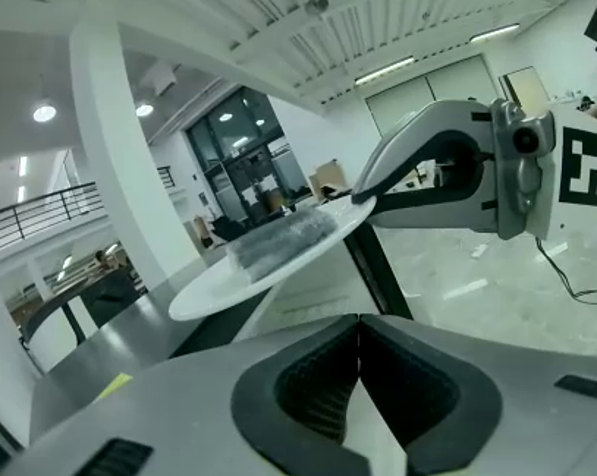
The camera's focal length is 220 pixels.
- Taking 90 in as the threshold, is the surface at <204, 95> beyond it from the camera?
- yes
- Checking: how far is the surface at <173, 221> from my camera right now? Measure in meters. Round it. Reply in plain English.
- From the lens, the surface at <173, 221> is about 1.09 m away.
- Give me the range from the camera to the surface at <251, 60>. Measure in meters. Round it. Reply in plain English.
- Relative to the camera, the surface at <251, 60> sits at a depth of 2.09 m.
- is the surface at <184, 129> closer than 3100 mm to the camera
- no
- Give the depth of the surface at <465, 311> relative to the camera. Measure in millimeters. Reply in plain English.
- Measured from the camera, the surface at <465, 311> is 1283 mm away.
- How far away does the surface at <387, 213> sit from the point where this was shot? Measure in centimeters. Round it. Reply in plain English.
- From the lens, the surface at <387, 213> is about 14 cm away.
